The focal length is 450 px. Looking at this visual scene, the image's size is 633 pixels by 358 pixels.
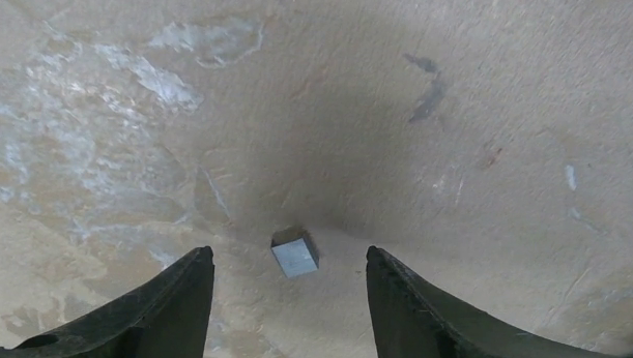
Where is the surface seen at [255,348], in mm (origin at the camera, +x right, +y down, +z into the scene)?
(-26, 72, 186)

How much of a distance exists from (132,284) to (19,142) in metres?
0.066

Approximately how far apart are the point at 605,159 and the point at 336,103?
8.5 cm

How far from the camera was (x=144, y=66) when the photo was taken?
0.132m

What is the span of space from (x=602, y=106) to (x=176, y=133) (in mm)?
128

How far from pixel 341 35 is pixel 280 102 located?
0.086 feet

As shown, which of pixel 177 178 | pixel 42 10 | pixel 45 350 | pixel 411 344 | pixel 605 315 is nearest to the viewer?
pixel 45 350

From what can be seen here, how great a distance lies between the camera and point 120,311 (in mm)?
88

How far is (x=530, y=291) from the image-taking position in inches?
6.60

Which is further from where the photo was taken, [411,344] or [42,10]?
[42,10]

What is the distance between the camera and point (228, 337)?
0.601 feet

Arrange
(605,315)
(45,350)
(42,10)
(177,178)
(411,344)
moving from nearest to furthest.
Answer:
(45,350) < (411,344) < (42,10) < (177,178) < (605,315)

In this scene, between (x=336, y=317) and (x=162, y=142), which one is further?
(x=336, y=317)

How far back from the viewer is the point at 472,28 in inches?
4.97

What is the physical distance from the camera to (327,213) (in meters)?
0.154

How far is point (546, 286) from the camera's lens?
0.166 metres

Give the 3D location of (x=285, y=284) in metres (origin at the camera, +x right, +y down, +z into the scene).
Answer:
(-0.012, 0.040, 0.169)

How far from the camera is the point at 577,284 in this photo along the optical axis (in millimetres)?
165

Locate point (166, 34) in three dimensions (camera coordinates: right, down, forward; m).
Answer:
(-0.043, -0.041, 0.128)

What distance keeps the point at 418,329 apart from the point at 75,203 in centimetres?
12.6

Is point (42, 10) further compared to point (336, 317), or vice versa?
point (336, 317)

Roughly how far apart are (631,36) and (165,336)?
141 mm

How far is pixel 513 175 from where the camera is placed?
0.146 meters
